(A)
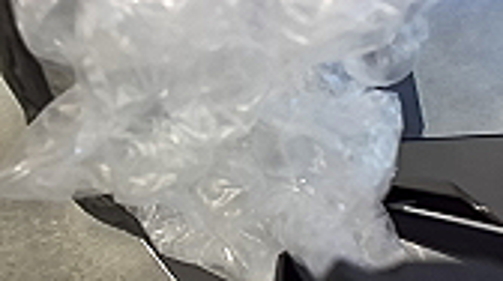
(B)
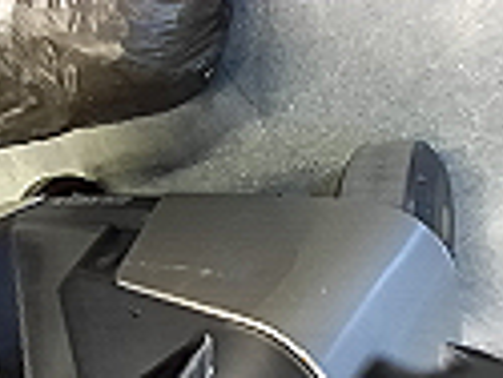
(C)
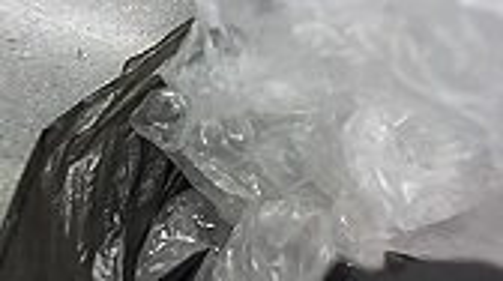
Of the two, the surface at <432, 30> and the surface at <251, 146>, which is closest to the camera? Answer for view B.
The surface at <432, 30>
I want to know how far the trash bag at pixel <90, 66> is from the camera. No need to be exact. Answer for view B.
Roughly 0.31 m
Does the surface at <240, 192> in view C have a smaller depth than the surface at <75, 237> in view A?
Yes
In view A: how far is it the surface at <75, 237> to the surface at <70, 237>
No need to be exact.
Roughly 0.01 m
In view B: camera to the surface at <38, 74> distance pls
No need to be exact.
Roughly 0.31 m
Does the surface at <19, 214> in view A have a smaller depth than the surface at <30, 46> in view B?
No
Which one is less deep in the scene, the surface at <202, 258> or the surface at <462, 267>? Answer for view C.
The surface at <462, 267>
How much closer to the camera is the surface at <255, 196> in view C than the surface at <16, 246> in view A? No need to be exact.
0.43 m
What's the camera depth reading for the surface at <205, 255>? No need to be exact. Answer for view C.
Roughly 0.11 m
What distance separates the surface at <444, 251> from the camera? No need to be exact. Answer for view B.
Roughly 0.21 m
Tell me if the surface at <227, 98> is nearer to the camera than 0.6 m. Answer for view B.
Yes
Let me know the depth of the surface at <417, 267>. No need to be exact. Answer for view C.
Roughly 0.06 m
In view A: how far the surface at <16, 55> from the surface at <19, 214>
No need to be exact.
Roughly 0.55 m
